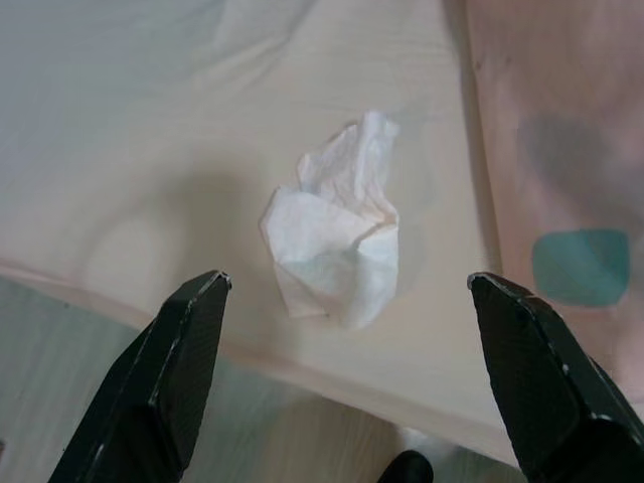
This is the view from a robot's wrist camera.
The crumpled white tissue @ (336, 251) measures 9 centimeters across.
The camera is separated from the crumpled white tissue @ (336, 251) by 26 centimeters.
